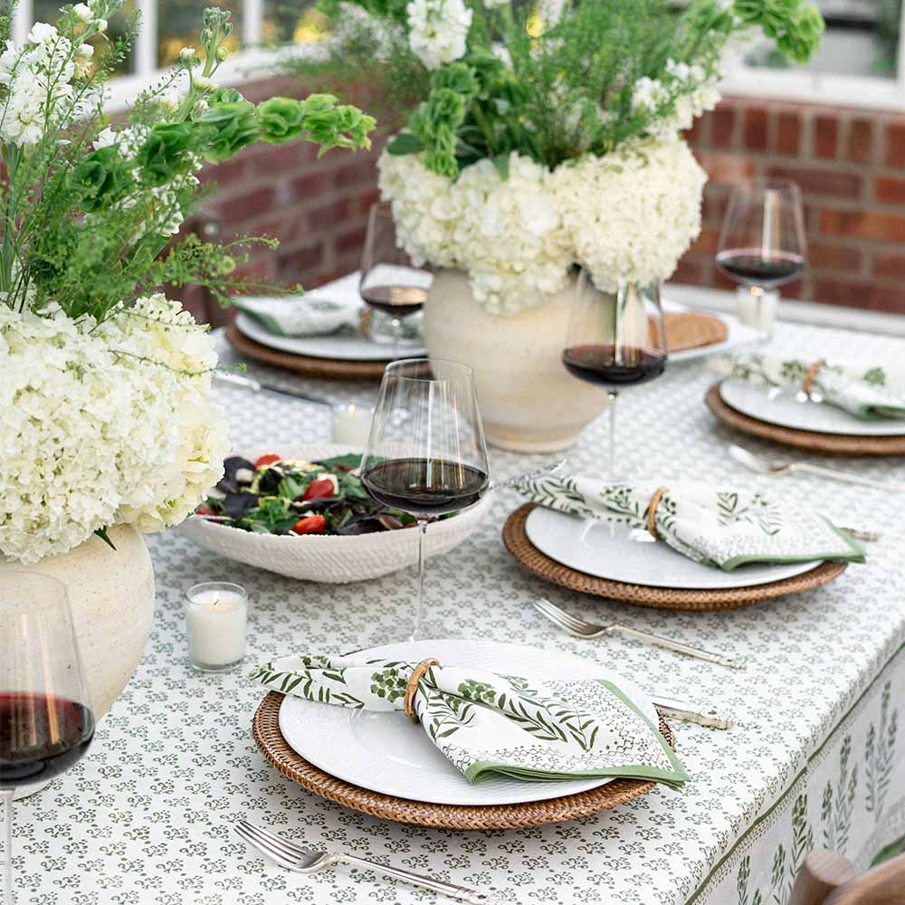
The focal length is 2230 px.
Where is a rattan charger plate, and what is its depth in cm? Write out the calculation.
Location: (433, 811)
Endpoints: (259, 749), (650, 789)
Size in the image = √((650 − 259)² + (789 − 749)²) = 393 px
True size ≈ 29.6 cm
Depth = focal length × true size ÷ size in the image = 2230 × 29.6 ÷ 393 = 168.0 cm
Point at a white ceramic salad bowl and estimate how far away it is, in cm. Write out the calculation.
Location: (331, 547)
Endpoints: (179, 528), (470, 536)
Size in the image = √((470 − 179)² + (536 − 528)²) = 291 px
True size ≈ 26.6 cm
Depth = focal length × true size ÷ size in the image = 2230 × 26.6 ÷ 291 = 203.8 cm
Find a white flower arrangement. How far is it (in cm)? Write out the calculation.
Location: (550, 220)
Endpoints: (398, 228), (700, 212)
Size in the image = √((700 − 398)² + (228 − 212)²) = 302 px
True size ≈ 32.0 cm
Depth = focal length × true size ÷ size in the image = 2230 × 32.0 ÷ 302 = 236.3 cm
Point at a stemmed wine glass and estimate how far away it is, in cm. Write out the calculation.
Location: (426, 448)
Endpoints: (415, 638), (429, 361)
Size in the image = √((429 − 415)² + (638 − 361)²) = 277 px
True size ≈ 23.8 cm
Depth = focal length × true size ÷ size in the image = 2230 × 23.8 ÷ 277 = 191.6 cm
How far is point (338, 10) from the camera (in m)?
2.478
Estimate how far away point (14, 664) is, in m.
1.494
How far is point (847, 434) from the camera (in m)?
2.496
